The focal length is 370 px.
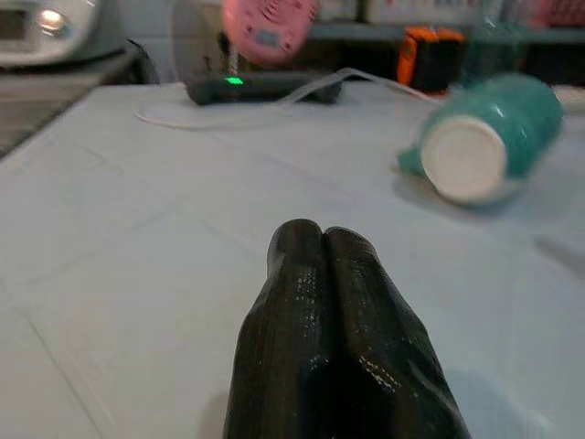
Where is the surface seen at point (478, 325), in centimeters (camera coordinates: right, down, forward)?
(8.7, 5.1, 17.8)

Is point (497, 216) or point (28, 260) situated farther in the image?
point (497, 216)

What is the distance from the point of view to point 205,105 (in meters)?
0.467

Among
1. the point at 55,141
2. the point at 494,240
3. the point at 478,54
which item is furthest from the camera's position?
the point at 478,54

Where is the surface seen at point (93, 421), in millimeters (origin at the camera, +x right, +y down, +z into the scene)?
(-75, 74, 134)

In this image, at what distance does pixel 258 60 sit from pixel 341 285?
0.502 metres

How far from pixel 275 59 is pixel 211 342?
450 millimetres

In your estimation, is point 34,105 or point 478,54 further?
point 478,54

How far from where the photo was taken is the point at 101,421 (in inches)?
5.27

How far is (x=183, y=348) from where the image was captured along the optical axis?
16.1 centimetres

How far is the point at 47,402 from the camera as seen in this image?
0.139m

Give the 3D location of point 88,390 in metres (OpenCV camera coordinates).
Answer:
(-0.083, 0.067, 0.143)

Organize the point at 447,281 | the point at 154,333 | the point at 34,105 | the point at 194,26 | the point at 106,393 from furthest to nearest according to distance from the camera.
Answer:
the point at 194,26 > the point at 34,105 > the point at 447,281 > the point at 154,333 > the point at 106,393

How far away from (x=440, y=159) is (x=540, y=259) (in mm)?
88

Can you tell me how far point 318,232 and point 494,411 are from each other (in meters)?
0.111

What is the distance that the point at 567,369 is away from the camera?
0.159m

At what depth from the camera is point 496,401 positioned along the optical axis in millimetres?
146

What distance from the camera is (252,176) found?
0.305 meters

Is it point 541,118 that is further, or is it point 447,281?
point 541,118

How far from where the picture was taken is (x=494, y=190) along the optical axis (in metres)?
0.243

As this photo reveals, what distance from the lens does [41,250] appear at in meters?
0.215

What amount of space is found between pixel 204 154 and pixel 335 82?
21.5 cm

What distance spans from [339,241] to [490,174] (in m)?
0.191
